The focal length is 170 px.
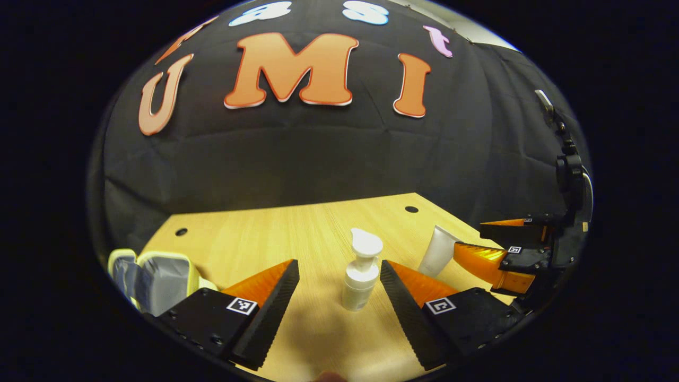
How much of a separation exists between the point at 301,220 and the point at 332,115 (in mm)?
389

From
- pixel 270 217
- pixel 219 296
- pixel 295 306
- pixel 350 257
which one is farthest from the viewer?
pixel 270 217

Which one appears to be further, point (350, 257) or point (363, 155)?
point (363, 155)

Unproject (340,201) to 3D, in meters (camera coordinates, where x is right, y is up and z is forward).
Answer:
(0.004, -0.032, 0.662)

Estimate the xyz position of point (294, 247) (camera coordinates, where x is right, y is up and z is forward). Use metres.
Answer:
(-0.119, -0.159, 0.414)

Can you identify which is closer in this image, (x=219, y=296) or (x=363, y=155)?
(x=219, y=296)

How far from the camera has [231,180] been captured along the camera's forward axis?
0.477m

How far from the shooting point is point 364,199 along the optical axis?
27.00 inches

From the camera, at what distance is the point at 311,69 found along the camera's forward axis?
36.1cm

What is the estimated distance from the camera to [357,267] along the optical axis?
18.6 cm

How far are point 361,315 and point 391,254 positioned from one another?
0.196 m

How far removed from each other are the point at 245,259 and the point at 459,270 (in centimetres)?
54.9

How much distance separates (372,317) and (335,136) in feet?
1.807

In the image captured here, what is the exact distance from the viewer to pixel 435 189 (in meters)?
0.816

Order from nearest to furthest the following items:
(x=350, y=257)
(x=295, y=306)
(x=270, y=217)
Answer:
(x=295, y=306), (x=350, y=257), (x=270, y=217)

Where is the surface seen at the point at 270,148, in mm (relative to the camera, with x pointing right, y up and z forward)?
(-213, 158, 476)

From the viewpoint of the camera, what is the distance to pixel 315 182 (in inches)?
23.02

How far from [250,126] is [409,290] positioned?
0.538 m

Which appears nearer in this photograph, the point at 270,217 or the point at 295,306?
the point at 295,306

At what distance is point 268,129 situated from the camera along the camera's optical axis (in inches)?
17.64

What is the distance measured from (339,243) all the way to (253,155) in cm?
39.1

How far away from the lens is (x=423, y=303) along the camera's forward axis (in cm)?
7.0

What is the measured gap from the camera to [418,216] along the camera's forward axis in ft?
1.884
